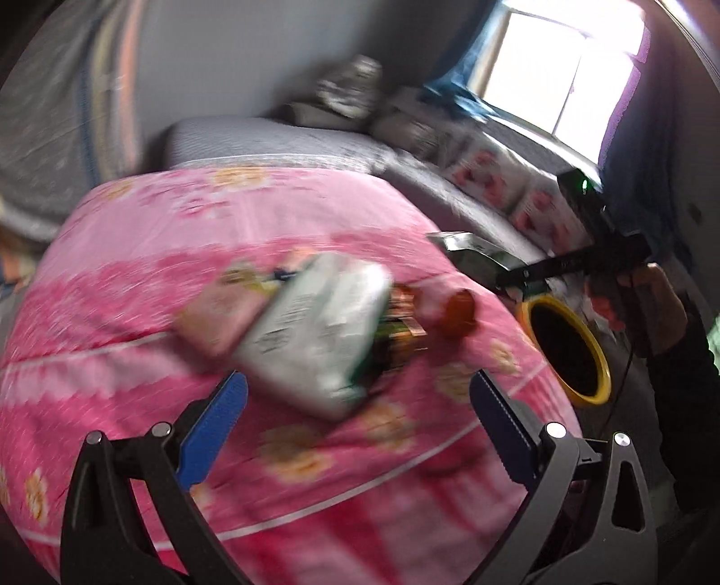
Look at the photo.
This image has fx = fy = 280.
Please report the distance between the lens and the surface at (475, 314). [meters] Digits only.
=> 0.294
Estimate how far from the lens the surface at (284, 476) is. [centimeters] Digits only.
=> 15.6
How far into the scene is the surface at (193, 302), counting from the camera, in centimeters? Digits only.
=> 22.2
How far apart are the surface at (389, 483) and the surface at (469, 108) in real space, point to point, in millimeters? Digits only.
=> 2013
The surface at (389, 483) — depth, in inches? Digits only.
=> 6.7
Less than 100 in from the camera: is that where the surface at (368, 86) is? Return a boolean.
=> True
